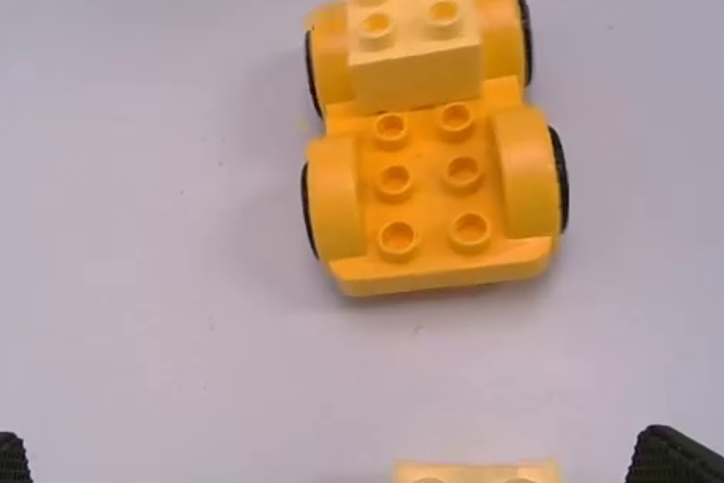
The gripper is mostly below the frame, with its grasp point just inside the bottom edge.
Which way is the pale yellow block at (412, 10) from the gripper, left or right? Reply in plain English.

The side of the gripper that the pale yellow block at (412, 10) is on is the right.

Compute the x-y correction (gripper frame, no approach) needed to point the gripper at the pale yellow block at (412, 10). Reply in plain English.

In the end effector's frame, pointing the fingers straight at the pale yellow block at (412, 10) calls for a shift of 2 centimeters right and 6 centimeters up.

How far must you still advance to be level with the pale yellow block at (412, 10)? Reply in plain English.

Projected onto the approach axis, the distance from the fingertips to the pale yellow block at (412, 10) comes to 10 centimeters.

